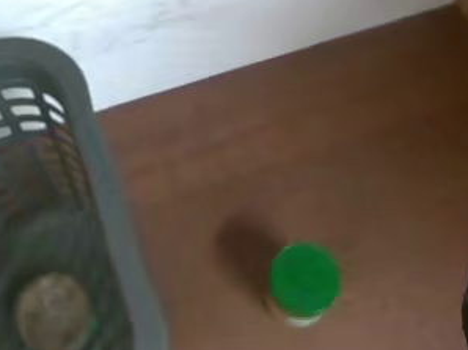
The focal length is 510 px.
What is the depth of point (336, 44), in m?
0.73
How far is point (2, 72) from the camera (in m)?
0.40
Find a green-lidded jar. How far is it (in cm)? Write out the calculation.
Pixel: (305, 266)
Endpoints: (305, 244), (305, 325)
Span in the image = 325 − 244 = 81 px
True span ≈ 7.5 cm
Depth = focal length × true span / span in the image = 510 × 7.5 / 81 = 47.2 cm
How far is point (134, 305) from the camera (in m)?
0.28
